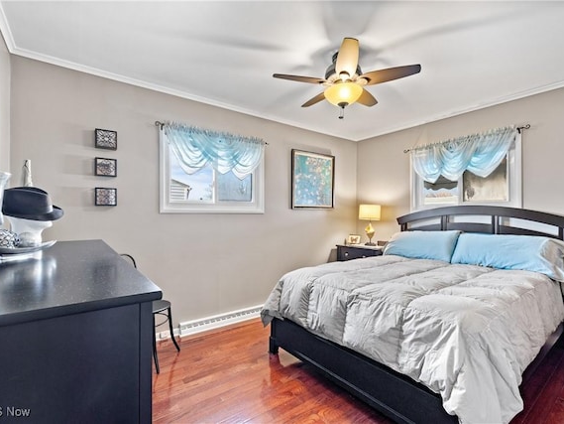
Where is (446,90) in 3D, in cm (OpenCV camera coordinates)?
(165, -121, 296)

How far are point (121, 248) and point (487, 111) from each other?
4.08 m

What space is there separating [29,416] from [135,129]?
269cm

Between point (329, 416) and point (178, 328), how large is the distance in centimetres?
182

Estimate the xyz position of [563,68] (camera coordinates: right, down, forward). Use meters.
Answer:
(2.41, -1.23, 2.49)

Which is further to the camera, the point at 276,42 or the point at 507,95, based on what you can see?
the point at 507,95

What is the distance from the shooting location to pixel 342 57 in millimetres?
2008

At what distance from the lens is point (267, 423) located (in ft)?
5.94

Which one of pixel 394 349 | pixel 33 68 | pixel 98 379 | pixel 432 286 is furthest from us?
pixel 33 68

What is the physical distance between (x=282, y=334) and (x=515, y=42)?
9.39ft

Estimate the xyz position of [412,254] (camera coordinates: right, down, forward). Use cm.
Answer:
(143, 46, 322)

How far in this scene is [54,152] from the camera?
2.52m

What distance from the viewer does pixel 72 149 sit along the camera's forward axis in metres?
2.60

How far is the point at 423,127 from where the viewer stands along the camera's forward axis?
3.89 metres

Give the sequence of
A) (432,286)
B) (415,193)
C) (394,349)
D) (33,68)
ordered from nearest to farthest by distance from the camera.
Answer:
(394,349), (432,286), (33,68), (415,193)

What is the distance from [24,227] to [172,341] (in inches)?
70.1

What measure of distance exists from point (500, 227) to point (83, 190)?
405 cm

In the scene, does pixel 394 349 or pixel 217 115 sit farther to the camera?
pixel 217 115

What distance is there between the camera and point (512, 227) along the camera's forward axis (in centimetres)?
303

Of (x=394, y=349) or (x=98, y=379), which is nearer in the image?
(x=98, y=379)

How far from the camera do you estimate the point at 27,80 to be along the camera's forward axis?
2433mm

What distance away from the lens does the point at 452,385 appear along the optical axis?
1.38 meters

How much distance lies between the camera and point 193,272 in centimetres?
321
